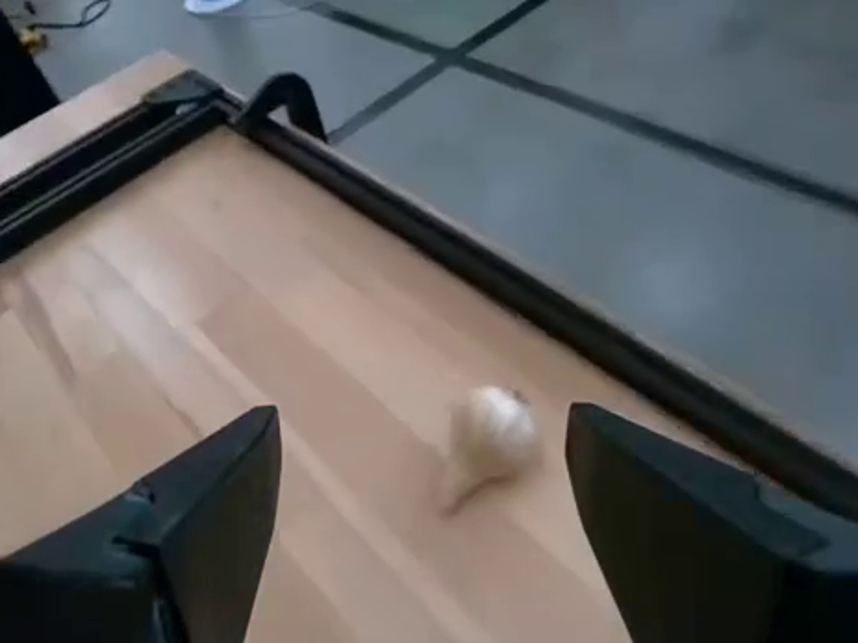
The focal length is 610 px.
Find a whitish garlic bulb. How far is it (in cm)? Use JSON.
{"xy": [493, 451], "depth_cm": 30.2}
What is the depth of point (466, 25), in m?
2.21
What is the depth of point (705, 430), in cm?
31.2
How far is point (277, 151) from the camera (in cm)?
52.4
